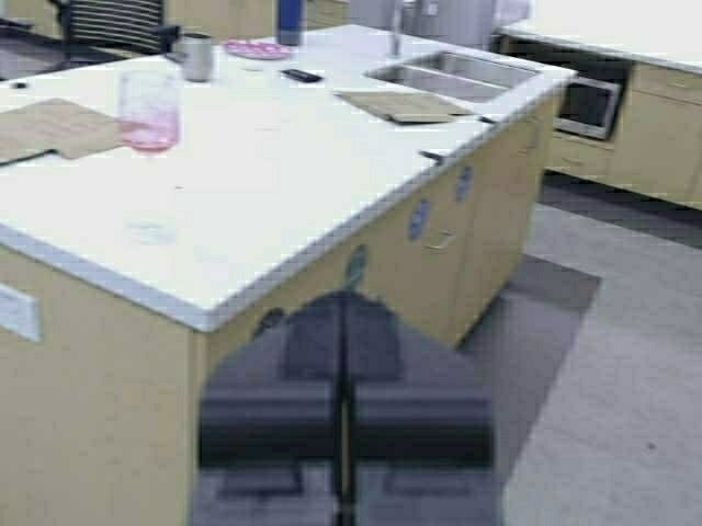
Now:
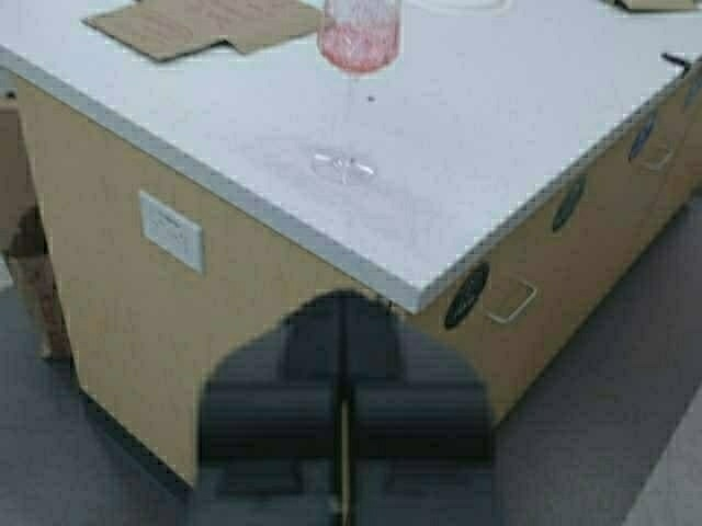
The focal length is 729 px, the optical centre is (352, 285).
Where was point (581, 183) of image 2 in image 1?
[363, 252]
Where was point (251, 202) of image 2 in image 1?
[75, 263]
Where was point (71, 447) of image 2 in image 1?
out of view
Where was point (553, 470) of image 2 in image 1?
out of view
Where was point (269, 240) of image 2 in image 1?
[93, 297]
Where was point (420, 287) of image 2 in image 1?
[210, 305]
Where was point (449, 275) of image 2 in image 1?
[238, 301]
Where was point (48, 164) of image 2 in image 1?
out of view
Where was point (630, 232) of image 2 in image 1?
[438, 309]
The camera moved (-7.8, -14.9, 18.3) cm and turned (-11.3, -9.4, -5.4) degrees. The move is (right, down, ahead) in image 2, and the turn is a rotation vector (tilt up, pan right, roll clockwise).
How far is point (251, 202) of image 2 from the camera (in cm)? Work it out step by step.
In image 1: (75, 263)
Lens distortion: small
Without the rotation = (75, 263) rotated by (11.3, 9.4, 5.4) degrees = (209, 100)
Disparity in y = 100 - 202 = -102 px
Pixels from centre = 100 - 285 = -185 px
Depth = (focal length * move down - pixels from centre * move ahead) / disparity = (729 * (-14.9) - (-185) * 18.3) / (-102) = (-10862.1 - (-3385.5)) / (-102) = -7476.6 / (-102) = 73.3 cm
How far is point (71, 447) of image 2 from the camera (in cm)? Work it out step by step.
In image 1: out of view, so can't triangulate
Depth ≈ 142.4 cm
